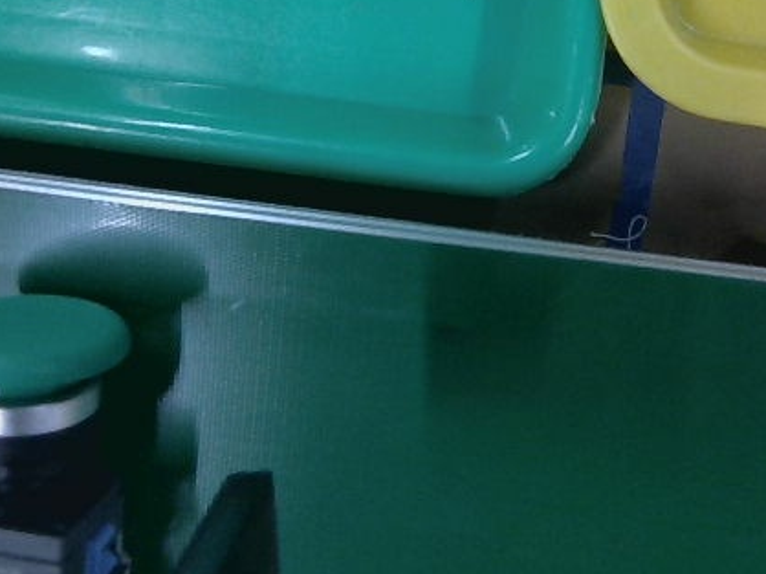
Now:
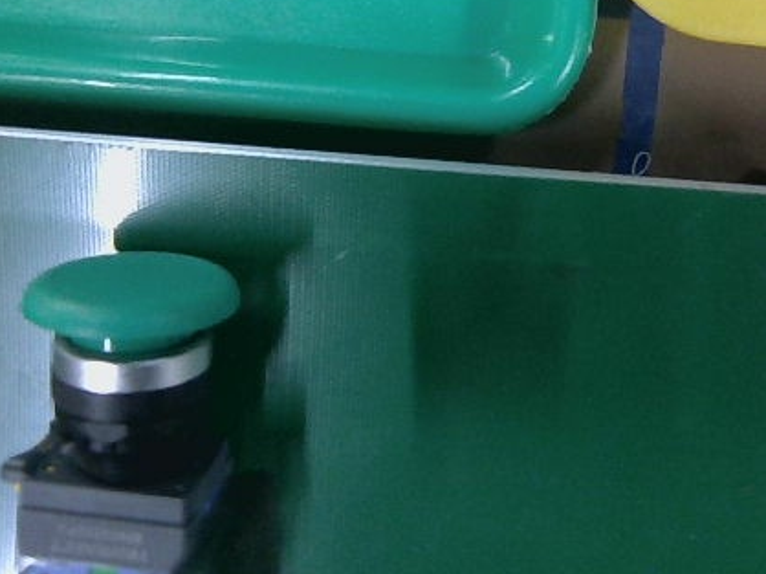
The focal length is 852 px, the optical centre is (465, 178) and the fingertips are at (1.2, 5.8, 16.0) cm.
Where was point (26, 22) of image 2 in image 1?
[44, 63]
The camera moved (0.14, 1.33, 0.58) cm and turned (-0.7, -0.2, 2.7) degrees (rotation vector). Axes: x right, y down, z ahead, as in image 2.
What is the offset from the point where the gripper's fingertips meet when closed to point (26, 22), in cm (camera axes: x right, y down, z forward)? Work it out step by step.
In image 1: (44, 63)
Lens distortion: small
Without the rotation = (44, 63) rotated by (0.7, 0.2, -2.7) degrees = (42, 72)
Disparity in y = 72 - 22 = 50 px
Pixels from centre = 72 - 178 = -106 px
Depth = (focal length * move down - pixels from centre * move ahead) / disparity = (852 * 1.33 - (-106) * 0.58) / 50 = (1133.16 - (-61.48)) / 50 = 1194.64 / 50 = 23.9 cm
Right of the camera = (x - centre x) * depth / focal length = (26 - 465) * 23.9 / 852 = -12.3 cm
Down from the camera = (y - centre y) * depth / focal length = (22 - 178) * 23.9 / 852 = -4.4 cm
Offset = (right, down, depth) - fingertips = (-12.3, -4.4, 23.9) - (1.2, 5.8, 16.0) = (-13.5, -10.2, 7.9) cm
Between the fingers? no
